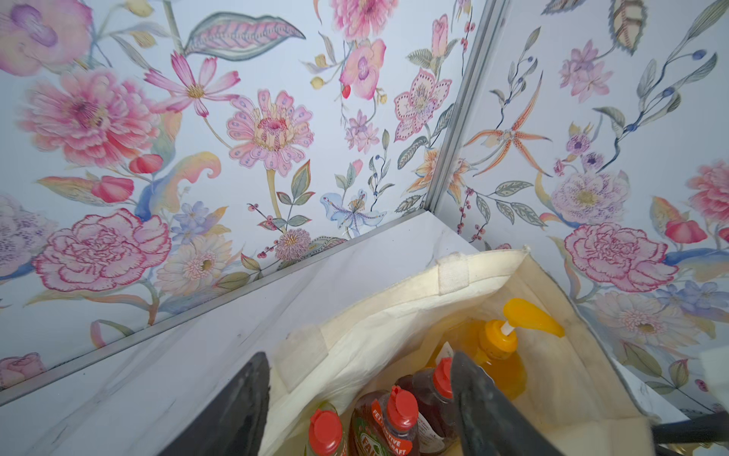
### How far is the orange pump bottle at pixel (501, 355) in front of your fingers, counting only the gripper's forward direction?
12.4 centimeters

### Camera view: the orange pump bottle at pixel (501, 355) left or right of the gripper?
Right

